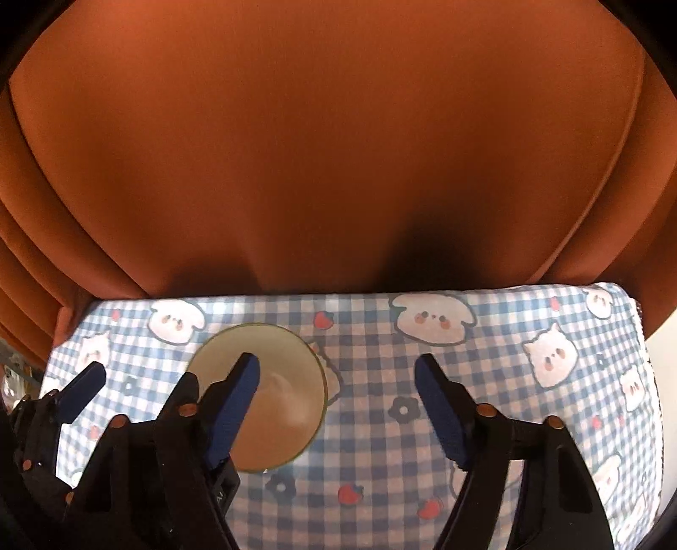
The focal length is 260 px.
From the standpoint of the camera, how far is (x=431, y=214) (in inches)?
8.83

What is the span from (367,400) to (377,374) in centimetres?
3.1

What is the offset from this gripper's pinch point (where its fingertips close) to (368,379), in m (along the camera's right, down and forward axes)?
(0.032, 0.056, 0.128)

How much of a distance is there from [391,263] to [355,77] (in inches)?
7.85

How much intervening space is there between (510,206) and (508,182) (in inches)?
1.20

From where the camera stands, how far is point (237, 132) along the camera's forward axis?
15.4 cm

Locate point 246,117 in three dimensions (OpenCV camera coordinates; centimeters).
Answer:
(-6.3, -12.1, 14.5)

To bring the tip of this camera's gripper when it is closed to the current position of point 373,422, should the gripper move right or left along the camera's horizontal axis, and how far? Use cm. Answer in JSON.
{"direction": "right", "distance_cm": 3.5}

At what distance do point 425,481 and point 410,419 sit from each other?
69 mm

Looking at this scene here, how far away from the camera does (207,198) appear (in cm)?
20.4

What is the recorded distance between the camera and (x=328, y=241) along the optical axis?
0.258 meters

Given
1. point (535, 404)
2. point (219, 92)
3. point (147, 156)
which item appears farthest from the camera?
point (535, 404)

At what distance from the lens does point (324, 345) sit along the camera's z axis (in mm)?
283

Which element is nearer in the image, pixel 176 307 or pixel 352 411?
pixel 352 411

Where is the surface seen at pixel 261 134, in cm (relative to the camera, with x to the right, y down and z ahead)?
(-5.4, -11.2, 15.8)

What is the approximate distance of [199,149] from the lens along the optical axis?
0.161 m

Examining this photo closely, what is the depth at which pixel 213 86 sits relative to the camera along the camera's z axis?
0.120 meters

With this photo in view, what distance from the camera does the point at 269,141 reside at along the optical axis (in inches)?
6.45

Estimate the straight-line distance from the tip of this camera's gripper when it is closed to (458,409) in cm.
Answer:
6.7

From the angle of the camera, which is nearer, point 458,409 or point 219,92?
point 458,409

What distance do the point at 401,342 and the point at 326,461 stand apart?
151mm

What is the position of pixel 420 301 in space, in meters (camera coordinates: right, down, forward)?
(0.101, 0.014, 0.304)

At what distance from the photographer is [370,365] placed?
26.7 centimetres

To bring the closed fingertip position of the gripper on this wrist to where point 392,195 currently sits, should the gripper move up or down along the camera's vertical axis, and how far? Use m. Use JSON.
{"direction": "up", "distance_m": 0.117}

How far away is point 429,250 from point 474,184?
9.4 centimetres

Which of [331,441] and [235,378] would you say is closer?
[235,378]

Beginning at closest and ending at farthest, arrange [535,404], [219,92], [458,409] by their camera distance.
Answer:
[458,409]
[219,92]
[535,404]
